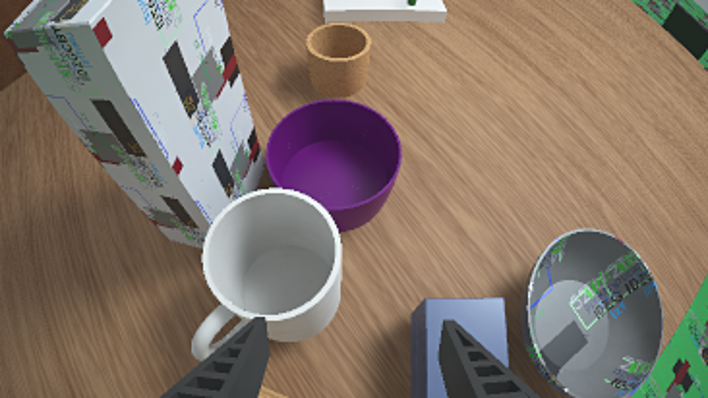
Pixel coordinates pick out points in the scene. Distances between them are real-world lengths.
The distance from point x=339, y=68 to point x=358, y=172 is 3.7 in.
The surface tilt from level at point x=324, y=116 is 86 degrees.
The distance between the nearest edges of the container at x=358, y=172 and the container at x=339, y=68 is 1.8 in.
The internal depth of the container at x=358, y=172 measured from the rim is 1.8 in.
